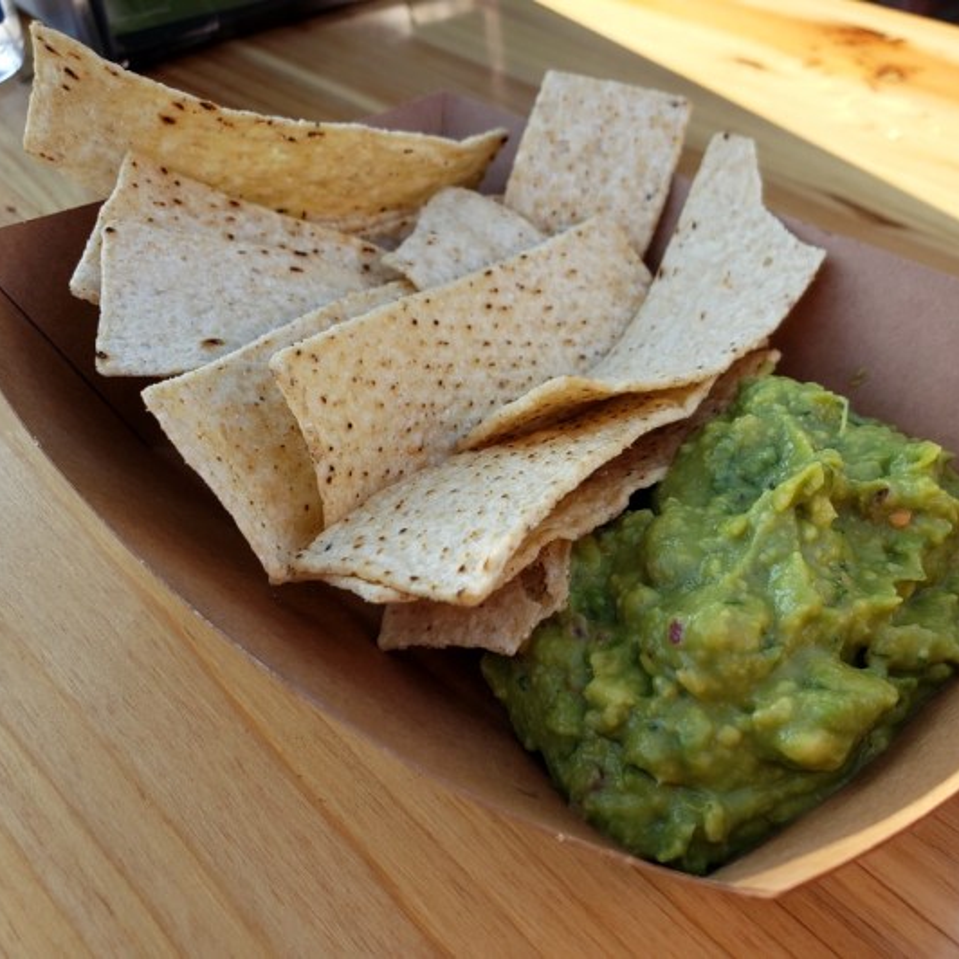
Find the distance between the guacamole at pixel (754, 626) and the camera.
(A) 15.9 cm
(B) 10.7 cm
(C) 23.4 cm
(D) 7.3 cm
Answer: C
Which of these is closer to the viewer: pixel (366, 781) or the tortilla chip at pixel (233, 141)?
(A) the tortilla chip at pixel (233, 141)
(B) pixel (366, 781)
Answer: B
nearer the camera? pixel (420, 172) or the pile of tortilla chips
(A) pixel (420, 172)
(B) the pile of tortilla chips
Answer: B
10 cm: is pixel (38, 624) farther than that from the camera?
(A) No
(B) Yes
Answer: B
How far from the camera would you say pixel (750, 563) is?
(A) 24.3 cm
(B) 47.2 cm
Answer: A
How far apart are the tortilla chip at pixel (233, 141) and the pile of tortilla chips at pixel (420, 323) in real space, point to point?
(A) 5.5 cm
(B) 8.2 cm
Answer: A
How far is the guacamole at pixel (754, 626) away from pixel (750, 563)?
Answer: 1.2 cm
